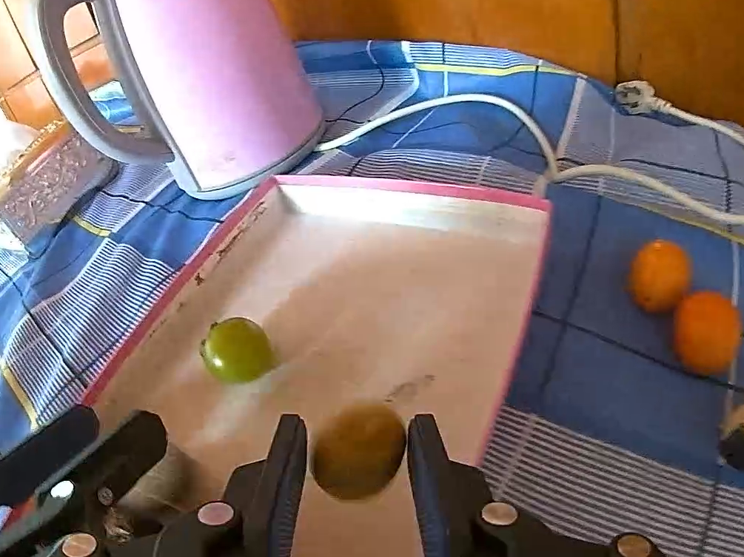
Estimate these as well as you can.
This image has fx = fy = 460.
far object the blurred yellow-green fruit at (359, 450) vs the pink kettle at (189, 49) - The pink kettle
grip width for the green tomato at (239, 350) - 3 centimeters
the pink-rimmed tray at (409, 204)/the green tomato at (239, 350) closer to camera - The green tomato
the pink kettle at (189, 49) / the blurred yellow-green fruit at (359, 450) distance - 29 centimeters
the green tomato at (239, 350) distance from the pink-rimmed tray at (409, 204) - 13 centimeters
